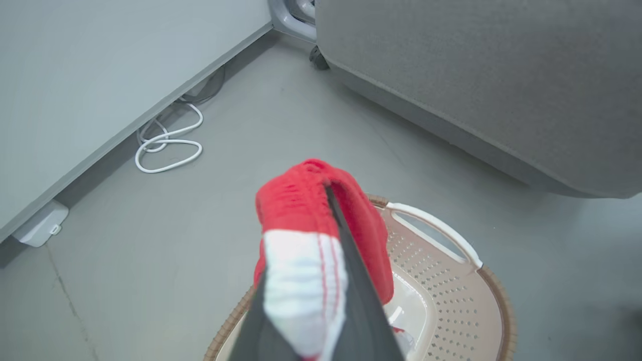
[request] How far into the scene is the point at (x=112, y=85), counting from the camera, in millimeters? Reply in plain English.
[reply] From the viewpoint of this photo, the point at (x=112, y=85) is 439 millimeters away.
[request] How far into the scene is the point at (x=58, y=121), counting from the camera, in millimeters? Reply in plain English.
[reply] From the viewpoint of this photo, the point at (x=58, y=121) is 401 millimeters away.
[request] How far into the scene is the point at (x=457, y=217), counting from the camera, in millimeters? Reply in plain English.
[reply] From the viewpoint of this photo, the point at (x=457, y=217) is 436 millimeters away.
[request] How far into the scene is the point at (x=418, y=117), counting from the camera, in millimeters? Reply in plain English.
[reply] From the viewpoint of this photo, the point at (x=418, y=117) is 446 millimeters away.
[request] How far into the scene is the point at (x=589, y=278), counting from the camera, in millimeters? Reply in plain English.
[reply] From the viewpoint of this photo, the point at (x=589, y=278) is 366 millimeters away.
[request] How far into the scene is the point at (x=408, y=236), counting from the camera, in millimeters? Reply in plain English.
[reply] From the viewpoint of this photo, the point at (x=408, y=236) is 308 millimeters away.
